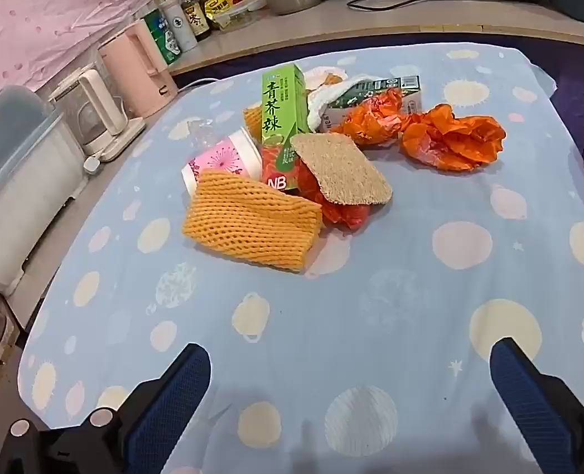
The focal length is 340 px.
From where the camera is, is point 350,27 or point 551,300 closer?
point 551,300

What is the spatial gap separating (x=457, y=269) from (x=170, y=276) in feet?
0.871

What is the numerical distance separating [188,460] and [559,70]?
2.763 feet

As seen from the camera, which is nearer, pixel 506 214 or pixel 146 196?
pixel 506 214

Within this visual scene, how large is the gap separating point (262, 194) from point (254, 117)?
0.438 feet

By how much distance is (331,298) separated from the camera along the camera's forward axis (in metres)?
0.255

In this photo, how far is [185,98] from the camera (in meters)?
0.663

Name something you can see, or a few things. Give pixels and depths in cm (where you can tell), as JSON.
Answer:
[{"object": "shelf", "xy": [402, 20], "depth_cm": 53.6}, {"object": "green carton", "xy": [285, 109], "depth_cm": 33.1}, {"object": "orange foam net", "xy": [249, 226]}, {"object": "blue-clothed table", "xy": [347, 304], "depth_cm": 24.7}, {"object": "pink paper cup", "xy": [221, 159], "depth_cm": 35.0}]

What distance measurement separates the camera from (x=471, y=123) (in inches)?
10.08

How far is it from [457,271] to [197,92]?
24.84 inches

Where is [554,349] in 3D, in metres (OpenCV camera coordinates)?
(0.170, 0.076, 0.169)

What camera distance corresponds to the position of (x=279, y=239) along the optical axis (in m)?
0.283

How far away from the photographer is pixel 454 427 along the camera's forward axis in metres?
0.165

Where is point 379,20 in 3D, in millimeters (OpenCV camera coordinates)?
(156, -435, 571)

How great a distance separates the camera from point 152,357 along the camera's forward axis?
27.5cm

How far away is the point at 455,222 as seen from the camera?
25.8 cm

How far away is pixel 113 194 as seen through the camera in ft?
1.644

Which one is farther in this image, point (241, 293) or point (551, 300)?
point (241, 293)
